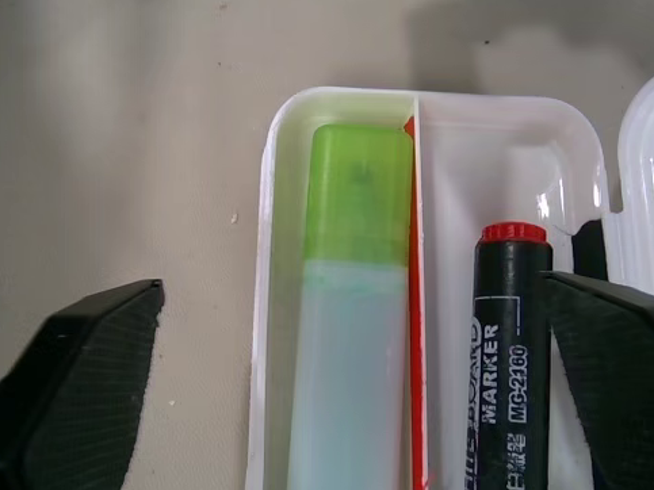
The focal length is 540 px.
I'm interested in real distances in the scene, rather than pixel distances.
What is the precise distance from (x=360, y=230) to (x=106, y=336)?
77 mm

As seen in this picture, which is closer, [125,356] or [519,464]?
[125,356]

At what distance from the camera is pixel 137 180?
157 mm

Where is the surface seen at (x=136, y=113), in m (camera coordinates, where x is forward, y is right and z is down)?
(0.162, -0.058, -0.041)

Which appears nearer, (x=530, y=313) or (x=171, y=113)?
(x=530, y=313)

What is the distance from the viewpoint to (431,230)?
0.490 ft

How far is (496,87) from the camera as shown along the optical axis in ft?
0.563

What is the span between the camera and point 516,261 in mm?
135

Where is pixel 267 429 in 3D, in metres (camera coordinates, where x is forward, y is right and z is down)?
(0.140, -0.016, 0.049)

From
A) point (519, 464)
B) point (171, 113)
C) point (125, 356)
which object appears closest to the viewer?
point (125, 356)

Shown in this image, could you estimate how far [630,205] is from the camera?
0.479ft

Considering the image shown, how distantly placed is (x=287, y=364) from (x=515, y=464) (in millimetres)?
60

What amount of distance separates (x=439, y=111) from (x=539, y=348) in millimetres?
70

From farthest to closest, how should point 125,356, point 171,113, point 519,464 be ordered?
1. point 171,113
2. point 519,464
3. point 125,356

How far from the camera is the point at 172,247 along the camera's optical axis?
0.506ft

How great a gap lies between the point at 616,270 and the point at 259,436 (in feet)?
0.340

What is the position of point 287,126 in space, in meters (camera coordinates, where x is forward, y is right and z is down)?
(0.151, -0.011, -0.033)

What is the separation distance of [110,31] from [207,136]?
4.8 cm

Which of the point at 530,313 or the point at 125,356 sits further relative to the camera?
the point at 530,313

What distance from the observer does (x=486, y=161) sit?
6.07 inches

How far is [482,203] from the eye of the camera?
15.2cm

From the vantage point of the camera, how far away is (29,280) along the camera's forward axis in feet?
0.489

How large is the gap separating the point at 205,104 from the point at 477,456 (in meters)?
0.125
